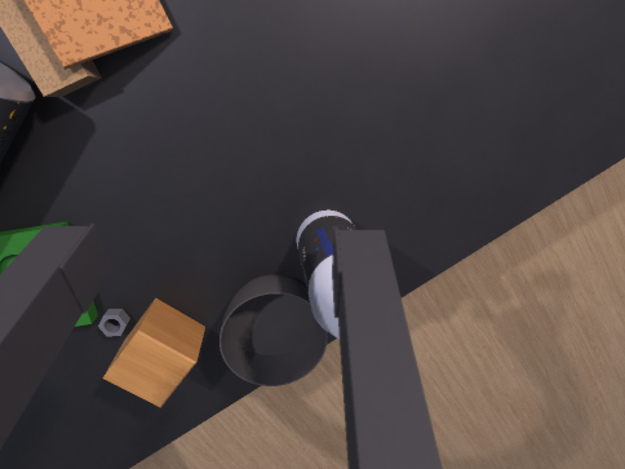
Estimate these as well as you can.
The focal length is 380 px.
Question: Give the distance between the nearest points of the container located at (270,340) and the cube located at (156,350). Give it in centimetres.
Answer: 1.7 cm

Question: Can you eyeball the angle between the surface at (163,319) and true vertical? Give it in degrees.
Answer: 0 deg

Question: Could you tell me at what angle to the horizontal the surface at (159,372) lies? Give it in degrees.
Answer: 0 deg

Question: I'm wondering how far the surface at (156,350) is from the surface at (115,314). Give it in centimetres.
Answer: 5.8 cm

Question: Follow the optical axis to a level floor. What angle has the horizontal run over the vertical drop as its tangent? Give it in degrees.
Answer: 21 deg

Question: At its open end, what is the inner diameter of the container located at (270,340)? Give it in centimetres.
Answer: 8.0 cm

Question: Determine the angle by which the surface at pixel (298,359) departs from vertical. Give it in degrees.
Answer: 6 deg

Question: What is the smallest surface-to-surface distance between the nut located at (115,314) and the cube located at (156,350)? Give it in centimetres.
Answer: 0.5 cm

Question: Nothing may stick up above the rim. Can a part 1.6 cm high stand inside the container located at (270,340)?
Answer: yes

